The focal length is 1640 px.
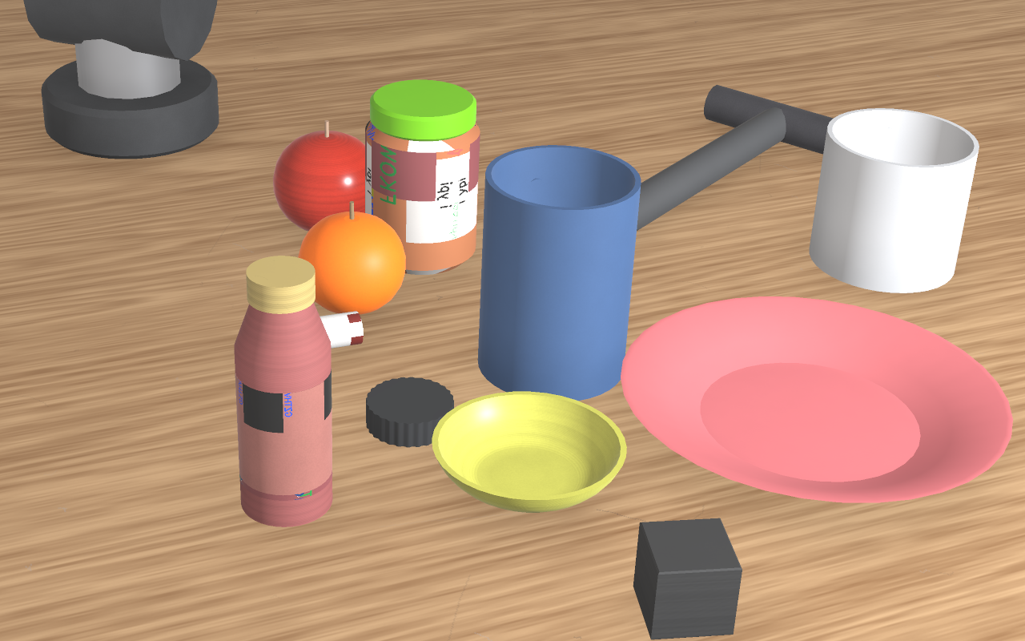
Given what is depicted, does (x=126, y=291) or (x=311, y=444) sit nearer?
(x=311, y=444)

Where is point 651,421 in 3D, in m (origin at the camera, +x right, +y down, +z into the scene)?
(0.069, 0.050, 0.817)

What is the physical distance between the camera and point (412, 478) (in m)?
0.800

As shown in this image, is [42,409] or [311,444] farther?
[42,409]

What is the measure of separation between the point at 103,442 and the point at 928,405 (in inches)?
16.75

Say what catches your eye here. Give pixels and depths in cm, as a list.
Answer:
- bottle (283, 397): 72.7 cm
- cap (407, 410): 82.7 cm

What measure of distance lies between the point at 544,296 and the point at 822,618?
0.719 feet

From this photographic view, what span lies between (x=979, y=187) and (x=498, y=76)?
0.376 m

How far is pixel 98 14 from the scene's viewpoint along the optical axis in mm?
1073

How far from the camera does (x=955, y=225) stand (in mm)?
985

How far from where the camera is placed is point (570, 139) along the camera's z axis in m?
1.176

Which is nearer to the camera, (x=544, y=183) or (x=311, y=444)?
(x=311, y=444)

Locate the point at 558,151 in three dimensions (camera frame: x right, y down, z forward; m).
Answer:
(0.025, -0.090, 0.880)

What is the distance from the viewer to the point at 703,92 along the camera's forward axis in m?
1.267

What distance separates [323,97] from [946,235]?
481 millimetres

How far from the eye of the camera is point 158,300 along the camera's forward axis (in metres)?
0.944

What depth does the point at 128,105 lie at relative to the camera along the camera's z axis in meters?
1.103

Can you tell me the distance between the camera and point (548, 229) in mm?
818
